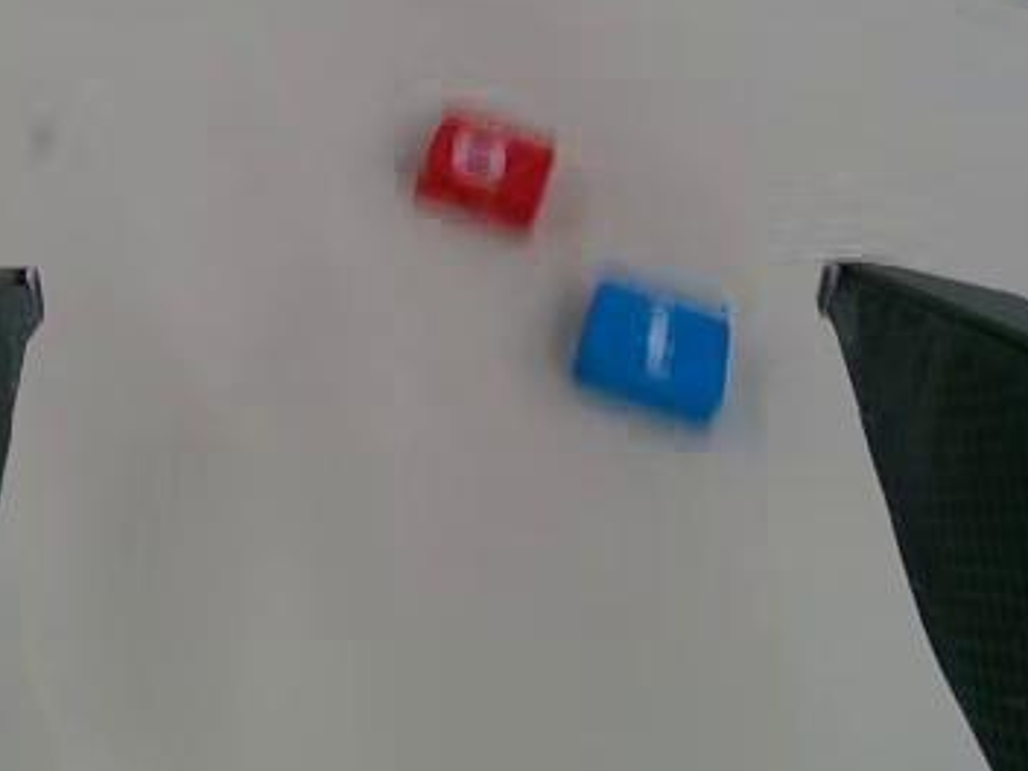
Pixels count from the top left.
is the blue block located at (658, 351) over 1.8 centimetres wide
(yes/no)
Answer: Yes
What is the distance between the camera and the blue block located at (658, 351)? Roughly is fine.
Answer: The depth is 0.26 metres.
